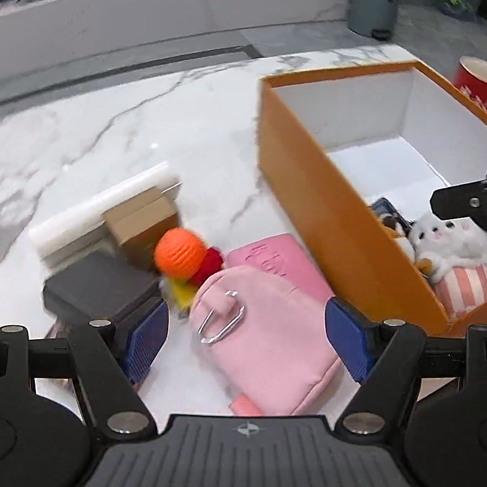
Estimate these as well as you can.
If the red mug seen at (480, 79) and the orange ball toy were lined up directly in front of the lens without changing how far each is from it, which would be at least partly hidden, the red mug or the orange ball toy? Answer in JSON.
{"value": "the red mug"}
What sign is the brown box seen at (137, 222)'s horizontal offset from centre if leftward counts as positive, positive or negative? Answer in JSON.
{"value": "positive"}
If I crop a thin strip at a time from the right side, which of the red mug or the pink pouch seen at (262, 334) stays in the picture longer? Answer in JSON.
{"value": "the pink pouch"}
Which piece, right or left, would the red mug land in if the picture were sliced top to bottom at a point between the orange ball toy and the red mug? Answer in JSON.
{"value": "right"}
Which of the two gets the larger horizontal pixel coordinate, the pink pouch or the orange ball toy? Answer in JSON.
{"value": "the pink pouch"}
